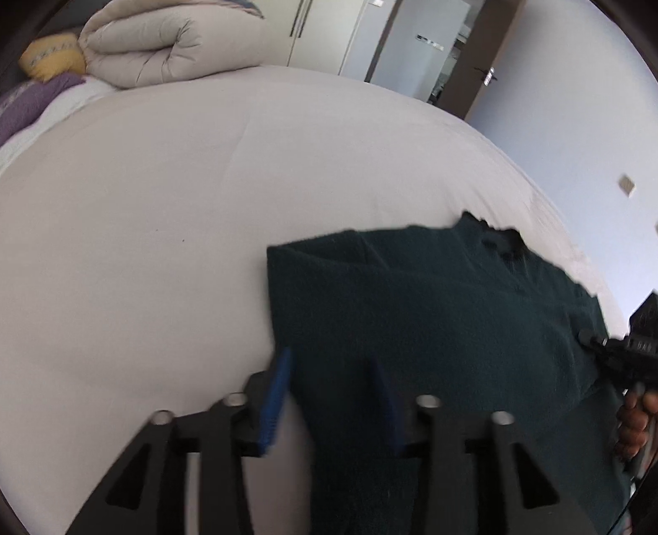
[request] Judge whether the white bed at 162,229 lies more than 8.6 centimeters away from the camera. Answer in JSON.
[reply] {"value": true}
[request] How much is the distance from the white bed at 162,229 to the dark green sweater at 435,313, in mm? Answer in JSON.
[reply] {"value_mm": 199}
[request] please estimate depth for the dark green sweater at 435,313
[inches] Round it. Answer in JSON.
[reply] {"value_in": 6}
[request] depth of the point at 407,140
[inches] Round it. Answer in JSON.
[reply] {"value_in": 17}
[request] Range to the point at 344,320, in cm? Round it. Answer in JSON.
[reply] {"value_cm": 14}
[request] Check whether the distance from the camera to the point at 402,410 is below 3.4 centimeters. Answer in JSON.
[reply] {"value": false}
